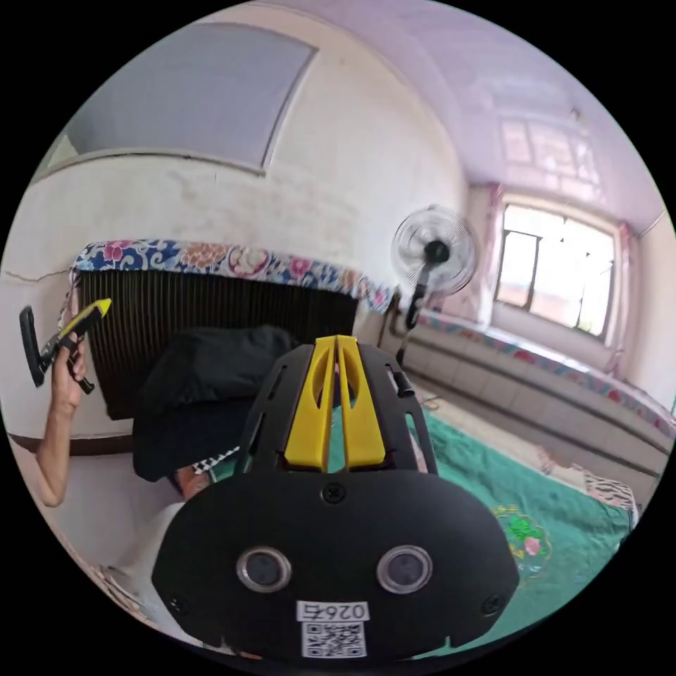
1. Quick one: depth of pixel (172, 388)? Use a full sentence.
The camera depth at pixel (172, 388) is 31.8 cm.
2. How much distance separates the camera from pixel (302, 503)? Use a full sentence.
The distance between the camera and pixel (302, 503) comes out to 4.2 cm.
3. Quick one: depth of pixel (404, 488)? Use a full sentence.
Pixel (404, 488) sits 4.4 cm from the camera.
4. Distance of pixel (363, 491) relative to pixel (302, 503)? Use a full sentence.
Going straight from pixel (302, 503) to pixel (363, 491) covers 1.7 cm.
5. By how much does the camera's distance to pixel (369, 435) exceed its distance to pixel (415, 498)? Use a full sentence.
Behind pixel (415, 498), at a greater camera distance, sits pixel (369, 435), by 2.4 cm.
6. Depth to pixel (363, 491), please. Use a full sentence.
By my estimate, pixel (363, 491) is 4.5 cm from the camera.
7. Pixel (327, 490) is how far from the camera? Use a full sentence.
Seen from the camera, pixel (327, 490) lies at a depth of 4.6 cm.
